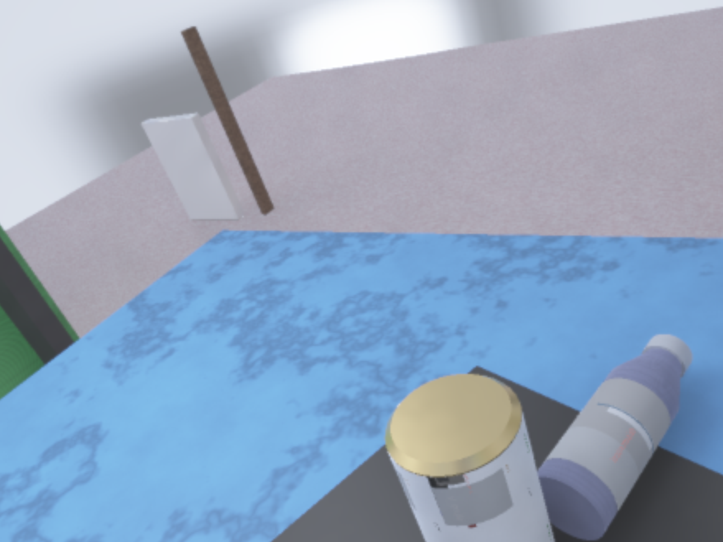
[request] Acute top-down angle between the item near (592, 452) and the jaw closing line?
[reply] About 50 deg.
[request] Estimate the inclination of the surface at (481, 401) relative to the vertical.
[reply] About 90 deg.
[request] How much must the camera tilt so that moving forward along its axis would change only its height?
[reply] About 63 deg.
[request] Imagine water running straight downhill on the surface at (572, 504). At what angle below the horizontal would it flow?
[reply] About 90 deg.
